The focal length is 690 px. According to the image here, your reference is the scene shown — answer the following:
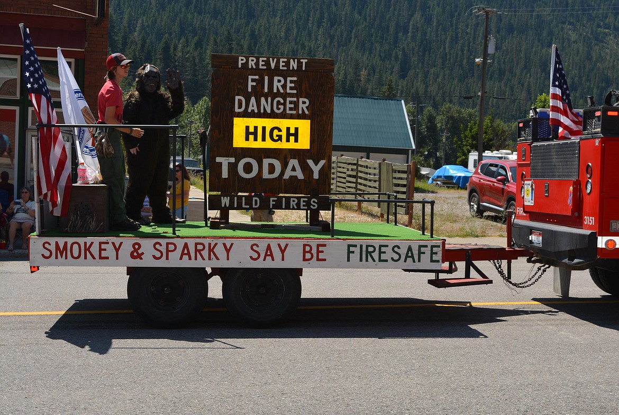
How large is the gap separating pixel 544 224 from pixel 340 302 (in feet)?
8.62

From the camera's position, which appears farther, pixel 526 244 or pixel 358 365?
pixel 526 244

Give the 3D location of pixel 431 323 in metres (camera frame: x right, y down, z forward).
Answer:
(1.32, 1.25, 7.41)

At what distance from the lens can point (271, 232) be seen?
7.41 m

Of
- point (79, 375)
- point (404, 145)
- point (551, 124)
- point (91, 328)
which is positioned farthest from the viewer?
point (404, 145)

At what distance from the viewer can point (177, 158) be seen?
139 ft

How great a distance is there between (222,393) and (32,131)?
11.0 meters

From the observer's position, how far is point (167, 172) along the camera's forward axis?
831 cm

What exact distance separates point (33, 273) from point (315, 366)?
20.2 ft

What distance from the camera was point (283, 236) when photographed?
22.6 ft

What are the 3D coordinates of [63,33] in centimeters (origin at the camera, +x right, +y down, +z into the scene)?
(-516, -365, 1442)

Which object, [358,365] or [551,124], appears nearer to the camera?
[358,365]

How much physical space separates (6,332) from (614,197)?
20.7 feet

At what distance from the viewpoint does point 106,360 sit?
5.75 m

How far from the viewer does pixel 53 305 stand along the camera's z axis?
7.86 metres

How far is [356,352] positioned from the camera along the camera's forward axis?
20.2 ft

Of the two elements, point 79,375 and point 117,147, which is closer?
point 79,375

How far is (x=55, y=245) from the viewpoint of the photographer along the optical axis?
21.3 feet

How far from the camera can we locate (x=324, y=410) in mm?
4691

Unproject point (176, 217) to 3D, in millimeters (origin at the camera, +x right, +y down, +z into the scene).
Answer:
(-1944, 151, 10078)

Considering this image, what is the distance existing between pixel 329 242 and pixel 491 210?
13354mm

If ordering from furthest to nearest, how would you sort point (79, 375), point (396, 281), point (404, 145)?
1. point (404, 145)
2. point (396, 281)
3. point (79, 375)

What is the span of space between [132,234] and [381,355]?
2.73 meters
